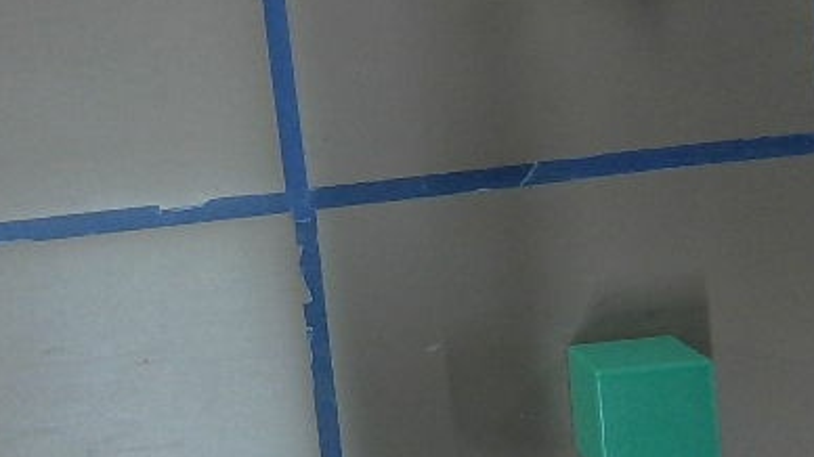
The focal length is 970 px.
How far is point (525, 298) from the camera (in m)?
0.441
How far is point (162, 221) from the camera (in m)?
0.432
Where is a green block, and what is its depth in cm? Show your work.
Position in the image: (643, 395)
Edge pixels: (575, 417), (715, 403)
Apparent size = √((715 - 575)² + (417 - 403)²) = 141 px
Actual size ≈ 5.8 cm
Distance from the camera = focal length · actual size / apparent size = 970 · 5.8 / 141 = 39.9 cm
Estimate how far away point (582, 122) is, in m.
0.433
